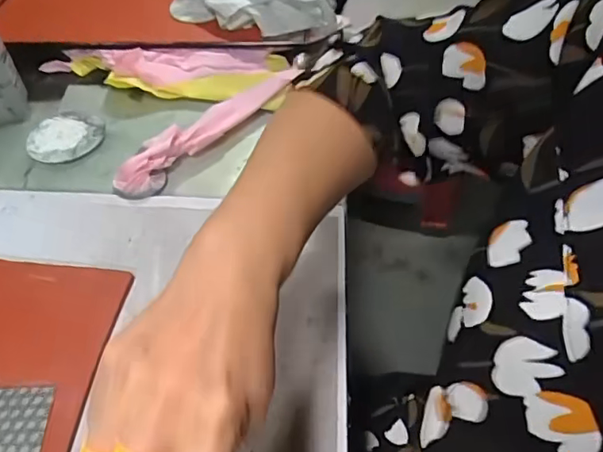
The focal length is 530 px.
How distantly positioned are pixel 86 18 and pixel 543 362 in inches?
35.55

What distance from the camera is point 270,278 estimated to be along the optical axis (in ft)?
0.868

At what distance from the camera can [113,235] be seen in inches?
18.10

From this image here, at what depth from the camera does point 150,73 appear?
0.598 meters

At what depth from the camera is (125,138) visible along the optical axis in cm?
56.4

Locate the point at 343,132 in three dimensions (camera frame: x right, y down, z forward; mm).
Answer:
(24, -55, 315)

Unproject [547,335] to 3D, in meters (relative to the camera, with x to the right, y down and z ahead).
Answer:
(0.085, 0.038, 0.205)

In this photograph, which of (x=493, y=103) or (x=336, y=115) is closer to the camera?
(x=493, y=103)

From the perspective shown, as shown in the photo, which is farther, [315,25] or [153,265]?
[315,25]

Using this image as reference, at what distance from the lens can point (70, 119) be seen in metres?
0.565

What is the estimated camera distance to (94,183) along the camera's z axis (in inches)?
19.92

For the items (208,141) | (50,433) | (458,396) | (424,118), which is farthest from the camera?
(208,141)

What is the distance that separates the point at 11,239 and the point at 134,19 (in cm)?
56.0

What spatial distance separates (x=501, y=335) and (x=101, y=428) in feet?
0.523

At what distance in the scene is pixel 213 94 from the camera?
0.582 m

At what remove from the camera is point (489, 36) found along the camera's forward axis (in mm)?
270

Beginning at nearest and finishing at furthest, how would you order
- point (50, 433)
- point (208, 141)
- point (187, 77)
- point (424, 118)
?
1. point (424, 118)
2. point (50, 433)
3. point (208, 141)
4. point (187, 77)

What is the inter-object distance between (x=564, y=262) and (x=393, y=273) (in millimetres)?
1204

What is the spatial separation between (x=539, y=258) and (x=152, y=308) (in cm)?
16.4

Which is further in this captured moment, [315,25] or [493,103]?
[315,25]

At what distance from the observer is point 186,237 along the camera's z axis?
0.460 m

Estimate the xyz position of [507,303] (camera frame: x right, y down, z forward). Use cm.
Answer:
(7.8, 2.9, 22.2)

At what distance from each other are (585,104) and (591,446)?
0.398 ft
